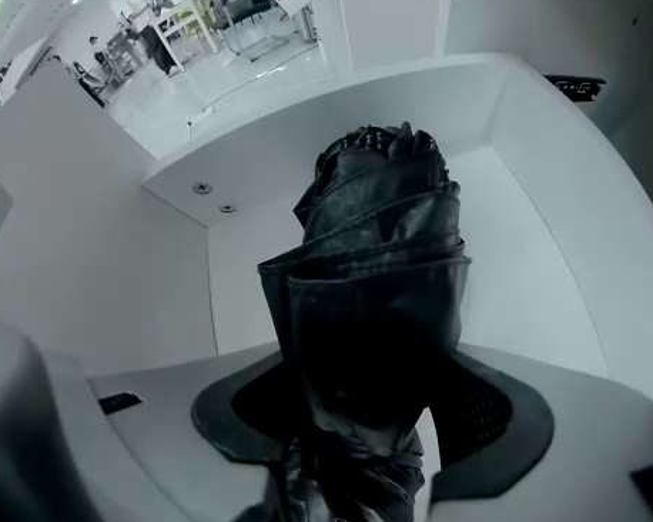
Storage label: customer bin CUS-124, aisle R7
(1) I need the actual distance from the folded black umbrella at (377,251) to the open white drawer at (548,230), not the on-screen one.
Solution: 190 mm.
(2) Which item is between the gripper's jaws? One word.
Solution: Umbrella
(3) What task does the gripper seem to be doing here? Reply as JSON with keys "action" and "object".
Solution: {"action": "holding it over or moving it in or out of an open drawer", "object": "folded umbrella"}
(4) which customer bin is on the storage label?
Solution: Customer bin CUS-124
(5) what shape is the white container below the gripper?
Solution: It's an open-topped rectangular box shape.
